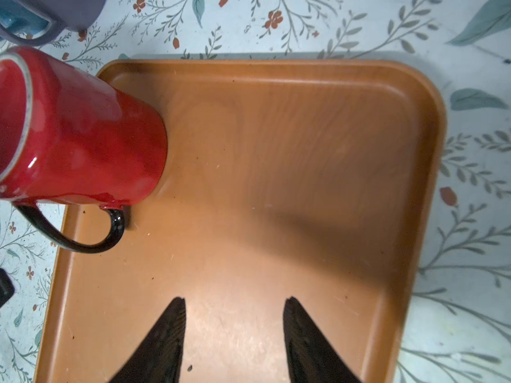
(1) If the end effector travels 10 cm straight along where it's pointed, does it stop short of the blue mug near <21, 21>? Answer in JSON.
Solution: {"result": true}
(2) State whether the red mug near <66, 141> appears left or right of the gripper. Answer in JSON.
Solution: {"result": "left"}
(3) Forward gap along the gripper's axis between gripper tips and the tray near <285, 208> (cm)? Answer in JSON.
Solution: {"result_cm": 5.7}
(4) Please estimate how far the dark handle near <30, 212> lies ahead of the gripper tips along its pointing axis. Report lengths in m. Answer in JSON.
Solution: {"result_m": 0.045}
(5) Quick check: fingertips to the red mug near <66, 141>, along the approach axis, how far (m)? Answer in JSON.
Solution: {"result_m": 0.048}
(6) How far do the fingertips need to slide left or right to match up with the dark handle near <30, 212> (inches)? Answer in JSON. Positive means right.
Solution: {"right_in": -4.7}
